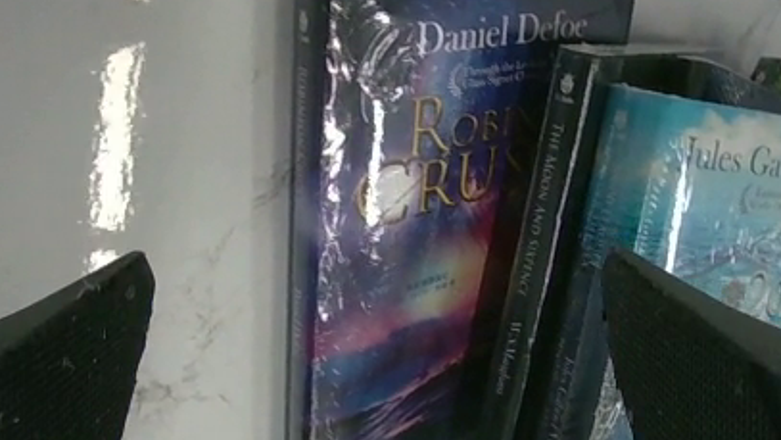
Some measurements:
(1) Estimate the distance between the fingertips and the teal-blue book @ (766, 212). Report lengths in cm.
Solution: 19.1
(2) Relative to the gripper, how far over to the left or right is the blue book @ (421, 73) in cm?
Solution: 1.6 to the right
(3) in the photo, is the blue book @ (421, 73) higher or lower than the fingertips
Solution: higher
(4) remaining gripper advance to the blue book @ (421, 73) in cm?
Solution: 10.0
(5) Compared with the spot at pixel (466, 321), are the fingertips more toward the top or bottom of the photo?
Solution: top
